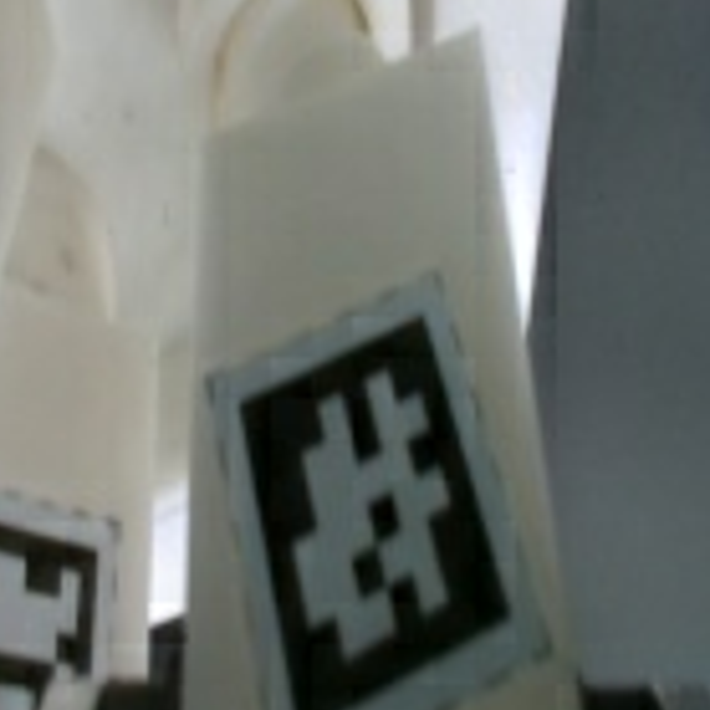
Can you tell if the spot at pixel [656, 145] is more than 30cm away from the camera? no
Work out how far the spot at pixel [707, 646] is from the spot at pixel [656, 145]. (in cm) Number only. 17.3
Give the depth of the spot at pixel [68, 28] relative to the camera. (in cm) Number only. 13.3
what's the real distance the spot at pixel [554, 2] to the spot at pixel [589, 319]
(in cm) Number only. 9.8
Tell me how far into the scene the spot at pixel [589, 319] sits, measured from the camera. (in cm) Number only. 21.1
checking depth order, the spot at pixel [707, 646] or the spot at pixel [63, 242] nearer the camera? spot at pixel [63, 242]
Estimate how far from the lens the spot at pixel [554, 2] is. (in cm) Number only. 12.1
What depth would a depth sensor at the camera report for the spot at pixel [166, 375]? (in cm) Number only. 16.5
